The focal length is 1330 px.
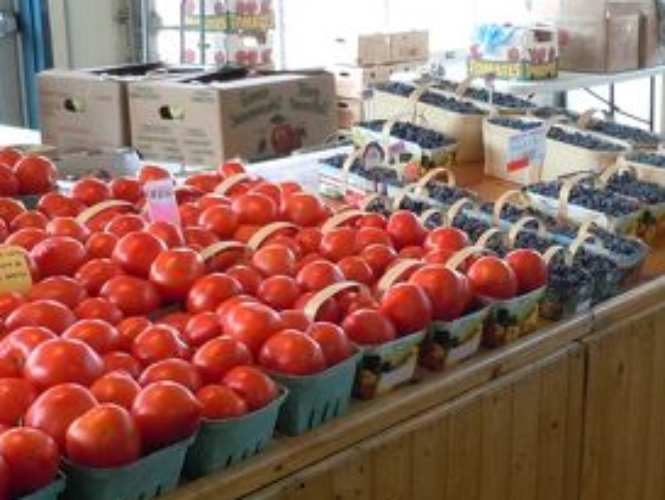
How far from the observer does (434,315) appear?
2178mm

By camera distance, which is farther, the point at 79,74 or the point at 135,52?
the point at 135,52

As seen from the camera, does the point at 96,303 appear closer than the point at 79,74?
Yes

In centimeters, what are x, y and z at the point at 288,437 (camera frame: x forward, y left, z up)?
(193, 6, -27)

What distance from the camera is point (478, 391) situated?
2.23m

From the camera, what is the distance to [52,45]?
23.1 ft

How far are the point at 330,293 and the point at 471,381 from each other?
0.30 metres

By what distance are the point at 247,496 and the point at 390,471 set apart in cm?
30

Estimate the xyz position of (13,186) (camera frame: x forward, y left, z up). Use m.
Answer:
(2.99, 0.69, 0.14)

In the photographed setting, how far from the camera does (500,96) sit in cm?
375

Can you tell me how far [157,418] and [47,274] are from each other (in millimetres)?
731

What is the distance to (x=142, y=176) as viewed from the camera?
2.96 meters

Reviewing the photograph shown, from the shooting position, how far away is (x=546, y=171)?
339 cm

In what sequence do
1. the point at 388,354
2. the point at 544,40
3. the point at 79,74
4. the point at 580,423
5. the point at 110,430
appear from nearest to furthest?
1. the point at 110,430
2. the point at 388,354
3. the point at 580,423
4. the point at 79,74
5. the point at 544,40

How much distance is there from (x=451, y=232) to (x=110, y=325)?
724 mm

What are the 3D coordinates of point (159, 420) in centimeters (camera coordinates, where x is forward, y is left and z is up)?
(170, 21, -21)

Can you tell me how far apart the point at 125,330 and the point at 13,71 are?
5.35 meters

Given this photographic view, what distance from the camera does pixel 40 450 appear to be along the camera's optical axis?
1589mm

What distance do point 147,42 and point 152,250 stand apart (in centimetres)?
524

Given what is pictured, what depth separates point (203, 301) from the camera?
2.16 m

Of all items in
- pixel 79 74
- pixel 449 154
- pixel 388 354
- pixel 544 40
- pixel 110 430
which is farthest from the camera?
pixel 544 40

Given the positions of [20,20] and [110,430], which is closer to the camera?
[110,430]

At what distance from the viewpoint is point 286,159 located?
3831 mm
